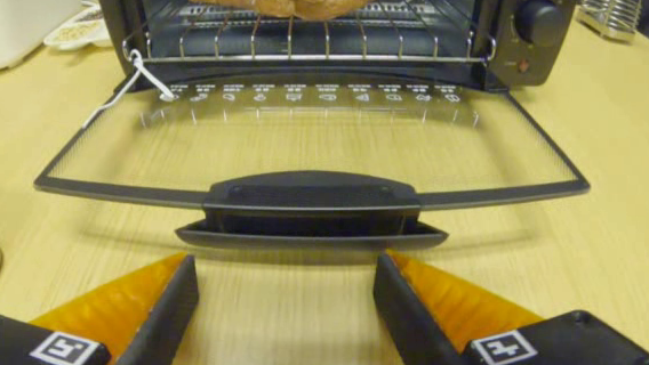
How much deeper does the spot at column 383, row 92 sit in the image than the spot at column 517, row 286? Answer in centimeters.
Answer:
10.9 cm.
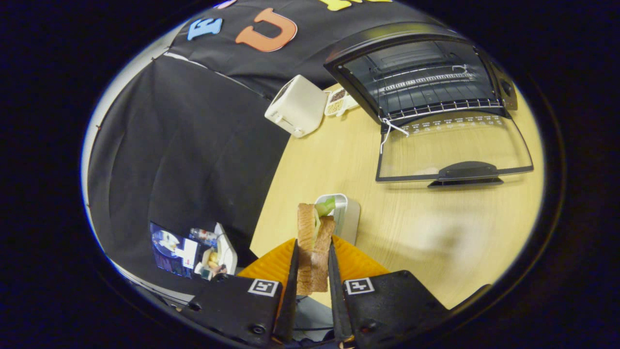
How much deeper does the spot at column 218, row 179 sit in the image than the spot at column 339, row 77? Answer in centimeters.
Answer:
52.6 cm.
